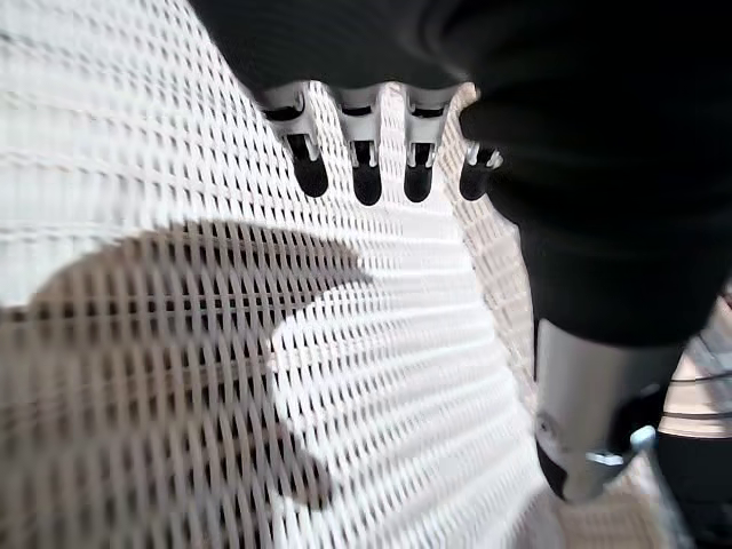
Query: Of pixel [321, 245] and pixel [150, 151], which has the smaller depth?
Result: pixel [150, 151]
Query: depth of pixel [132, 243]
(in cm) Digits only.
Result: 13.4
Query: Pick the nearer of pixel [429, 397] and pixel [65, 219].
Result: pixel [65, 219]
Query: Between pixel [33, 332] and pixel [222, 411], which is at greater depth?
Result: pixel [222, 411]
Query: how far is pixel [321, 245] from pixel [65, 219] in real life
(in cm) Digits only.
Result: 10.9
